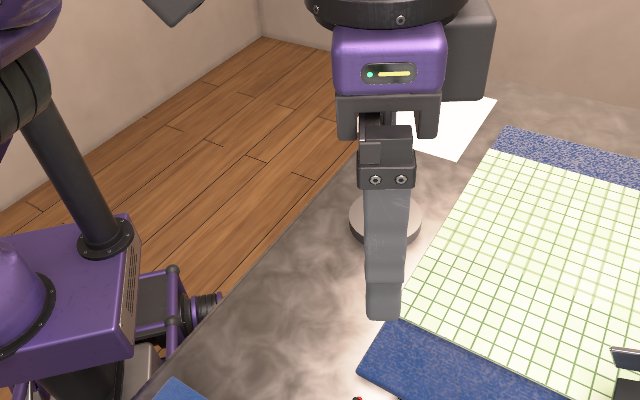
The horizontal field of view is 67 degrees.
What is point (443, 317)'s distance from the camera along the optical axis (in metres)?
0.707

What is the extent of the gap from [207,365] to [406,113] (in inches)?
27.95

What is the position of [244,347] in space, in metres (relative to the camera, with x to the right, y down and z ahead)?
(-0.112, 0.219, 0.715)

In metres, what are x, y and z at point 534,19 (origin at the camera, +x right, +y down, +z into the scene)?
(1.024, -0.862, 2.303)

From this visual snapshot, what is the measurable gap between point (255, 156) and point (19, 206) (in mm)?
1098

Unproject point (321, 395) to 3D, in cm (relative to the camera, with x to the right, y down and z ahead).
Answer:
(0.2, 26.5, 65.4)

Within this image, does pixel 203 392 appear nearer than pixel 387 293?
No

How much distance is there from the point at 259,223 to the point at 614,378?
1.539 meters

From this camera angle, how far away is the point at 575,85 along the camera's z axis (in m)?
2.388

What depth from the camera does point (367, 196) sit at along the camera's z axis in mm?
188

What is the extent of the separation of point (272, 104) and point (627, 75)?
174.8 centimetres

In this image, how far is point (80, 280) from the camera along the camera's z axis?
727mm

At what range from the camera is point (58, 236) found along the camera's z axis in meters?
0.798

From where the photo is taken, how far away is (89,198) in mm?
701

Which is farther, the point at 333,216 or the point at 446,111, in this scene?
the point at 446,111

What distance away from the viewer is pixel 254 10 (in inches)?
125.17

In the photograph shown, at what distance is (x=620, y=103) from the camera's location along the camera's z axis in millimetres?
2325

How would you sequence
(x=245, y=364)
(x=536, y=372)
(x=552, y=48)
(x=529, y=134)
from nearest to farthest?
(x=536, y=372), (x=245, y=364), (x=529, y=134), (x=552, y=48)

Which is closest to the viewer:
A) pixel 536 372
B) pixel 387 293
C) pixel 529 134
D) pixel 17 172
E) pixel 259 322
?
pixel 387 293

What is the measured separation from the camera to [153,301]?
109.8cm

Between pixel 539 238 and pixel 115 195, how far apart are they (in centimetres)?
192.6

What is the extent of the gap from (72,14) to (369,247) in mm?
2421

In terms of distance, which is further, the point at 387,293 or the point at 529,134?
the point at 529,134
